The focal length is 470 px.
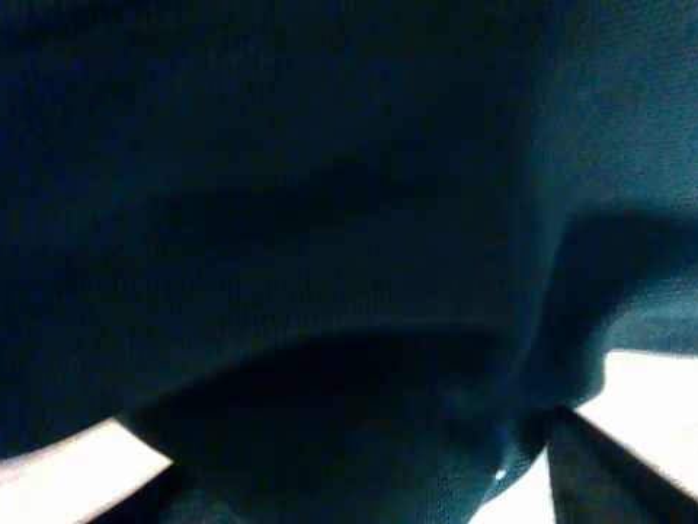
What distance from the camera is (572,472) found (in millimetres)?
76

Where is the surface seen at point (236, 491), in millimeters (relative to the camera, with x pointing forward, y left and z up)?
(80, 19, -38)

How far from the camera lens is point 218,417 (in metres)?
0.090

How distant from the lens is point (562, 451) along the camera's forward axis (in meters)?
0.081

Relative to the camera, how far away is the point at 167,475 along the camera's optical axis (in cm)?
6.9

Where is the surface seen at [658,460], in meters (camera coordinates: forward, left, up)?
(0.139, -0.097, -0.063)

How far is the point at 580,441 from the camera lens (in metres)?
0.073

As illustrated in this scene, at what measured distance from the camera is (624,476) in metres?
0.061

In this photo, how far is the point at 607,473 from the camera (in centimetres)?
6.3

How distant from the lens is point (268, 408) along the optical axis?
9.2cm

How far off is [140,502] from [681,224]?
119 millimetres

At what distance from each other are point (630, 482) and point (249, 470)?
6.1 centimetres

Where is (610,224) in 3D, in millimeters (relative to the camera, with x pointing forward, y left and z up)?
(103, -60, 9)

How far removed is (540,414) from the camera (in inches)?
4.31

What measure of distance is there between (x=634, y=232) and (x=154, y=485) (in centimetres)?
10.6
